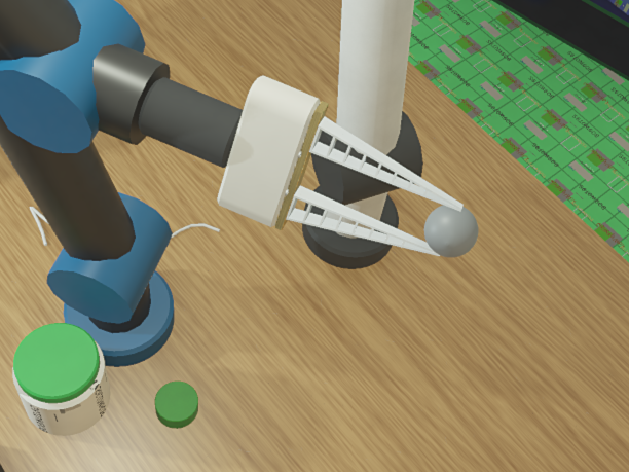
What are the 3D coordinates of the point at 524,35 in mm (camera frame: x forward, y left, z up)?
(2479, -555, 529)

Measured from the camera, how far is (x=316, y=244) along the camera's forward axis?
106.9 cm

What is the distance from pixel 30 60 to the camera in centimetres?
66.2

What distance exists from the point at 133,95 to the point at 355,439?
0.465 m

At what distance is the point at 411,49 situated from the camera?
7.909 ft

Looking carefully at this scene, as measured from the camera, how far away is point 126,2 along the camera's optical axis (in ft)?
4.172

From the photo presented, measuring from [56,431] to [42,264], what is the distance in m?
0.204

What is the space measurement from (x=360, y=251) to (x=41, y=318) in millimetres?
354

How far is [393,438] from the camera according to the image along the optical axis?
98.2cm

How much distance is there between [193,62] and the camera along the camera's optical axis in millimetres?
1228

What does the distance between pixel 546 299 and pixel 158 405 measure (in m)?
0.458

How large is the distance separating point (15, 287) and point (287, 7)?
0.538 meters

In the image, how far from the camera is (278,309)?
104.9 cm

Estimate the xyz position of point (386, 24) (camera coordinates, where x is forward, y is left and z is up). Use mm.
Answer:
(832, -64, 187)

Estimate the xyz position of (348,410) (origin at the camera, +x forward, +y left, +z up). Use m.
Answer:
(0.994, -0.036, -0.184)

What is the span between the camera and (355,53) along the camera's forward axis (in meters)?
0.863

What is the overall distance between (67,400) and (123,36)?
36.0 centimetres

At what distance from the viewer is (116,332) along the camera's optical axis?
3.202ft
